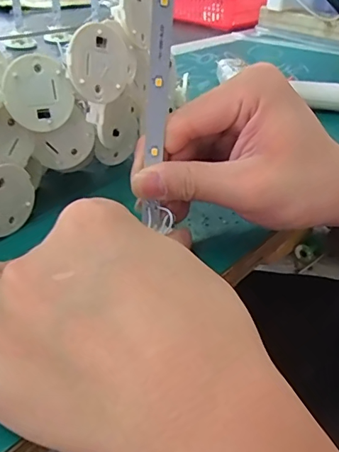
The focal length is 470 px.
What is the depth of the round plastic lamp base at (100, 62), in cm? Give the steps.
Endpoints: (100, 22), (100, 103)
Physical span ~ 4.2 cm
Apparent span = 103 - 22 = 81 px
Depth = focal length * physical span / apparent span = 470 * 4.2 / 81 = 24.4 cm
